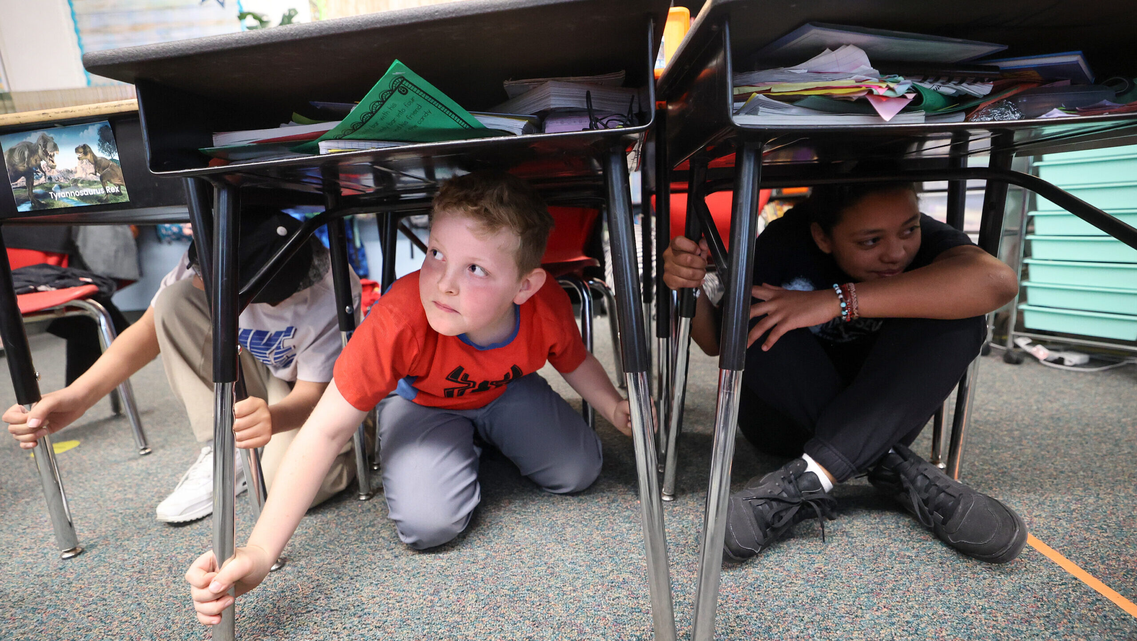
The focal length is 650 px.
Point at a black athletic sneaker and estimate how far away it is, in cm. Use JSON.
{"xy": [951, 508], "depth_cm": 90.9}
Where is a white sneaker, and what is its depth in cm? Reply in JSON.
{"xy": [196, 491], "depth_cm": 111.4}
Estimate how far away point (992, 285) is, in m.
0.89
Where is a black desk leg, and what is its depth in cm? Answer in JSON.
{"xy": [661, 288], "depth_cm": 101.1}
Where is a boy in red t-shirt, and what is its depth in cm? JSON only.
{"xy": [445, 384], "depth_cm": 101.9}
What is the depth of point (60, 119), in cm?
81.7
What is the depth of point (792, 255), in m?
1.10
